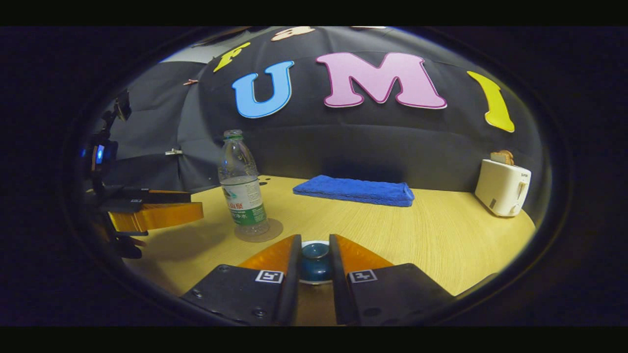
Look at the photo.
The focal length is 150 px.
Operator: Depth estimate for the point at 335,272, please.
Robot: 7.7 cm or so.
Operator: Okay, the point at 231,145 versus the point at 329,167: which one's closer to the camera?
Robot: Going with the point at 231,145.
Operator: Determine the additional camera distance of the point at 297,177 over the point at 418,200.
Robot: Around 28.0 cm deeper.
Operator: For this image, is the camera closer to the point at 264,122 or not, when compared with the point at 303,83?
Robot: No.
